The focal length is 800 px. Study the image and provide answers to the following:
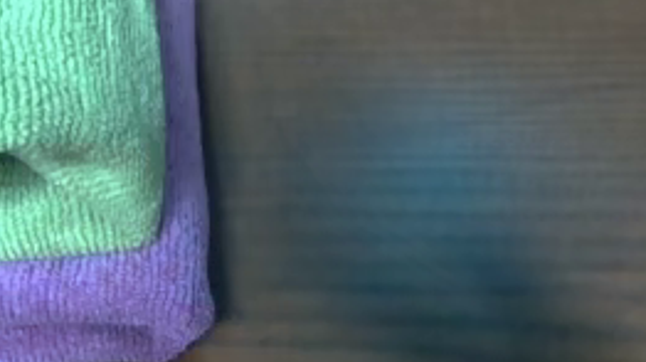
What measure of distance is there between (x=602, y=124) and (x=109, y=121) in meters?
0.141

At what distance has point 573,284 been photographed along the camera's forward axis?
199mm

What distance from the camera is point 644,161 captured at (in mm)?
218

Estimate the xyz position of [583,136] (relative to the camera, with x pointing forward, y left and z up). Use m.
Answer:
(0.223, -0.072, 0.012)

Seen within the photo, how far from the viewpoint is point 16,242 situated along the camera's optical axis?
0.160 m

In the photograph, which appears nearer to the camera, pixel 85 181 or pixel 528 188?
pixel 85 181

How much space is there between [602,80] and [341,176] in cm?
8.3

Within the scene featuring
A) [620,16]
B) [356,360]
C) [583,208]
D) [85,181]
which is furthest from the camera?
[620,16]

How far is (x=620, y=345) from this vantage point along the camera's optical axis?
19.0 cm

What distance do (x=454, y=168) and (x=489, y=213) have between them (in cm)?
1.6

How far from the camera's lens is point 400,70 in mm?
235

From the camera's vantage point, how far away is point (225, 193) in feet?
0.697

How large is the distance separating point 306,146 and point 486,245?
55mm

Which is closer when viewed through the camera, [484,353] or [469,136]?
[484,353]

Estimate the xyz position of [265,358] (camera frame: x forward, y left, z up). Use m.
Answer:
(0.189, 0.014, -0.042)

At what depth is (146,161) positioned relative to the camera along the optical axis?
0.525 feet

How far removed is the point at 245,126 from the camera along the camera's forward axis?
0.224m

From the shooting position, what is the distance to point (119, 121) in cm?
14.9

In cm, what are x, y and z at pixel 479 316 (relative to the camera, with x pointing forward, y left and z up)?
(19.5, -3.8, -3.3)

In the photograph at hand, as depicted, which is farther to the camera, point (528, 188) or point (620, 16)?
point (620, 16)

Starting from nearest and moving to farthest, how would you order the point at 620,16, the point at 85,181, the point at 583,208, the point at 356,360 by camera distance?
1. the point at 85,181
2. the point at 356,360
3. the point at 583,208
4. the point at 620,16

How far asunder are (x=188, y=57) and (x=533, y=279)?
0.104 metres
